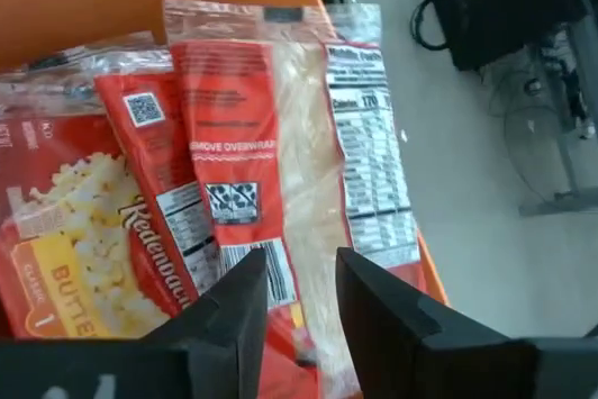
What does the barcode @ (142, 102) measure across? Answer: Close to 1.3 cm.
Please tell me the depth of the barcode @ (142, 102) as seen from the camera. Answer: Its depth is about 15.5 cm.
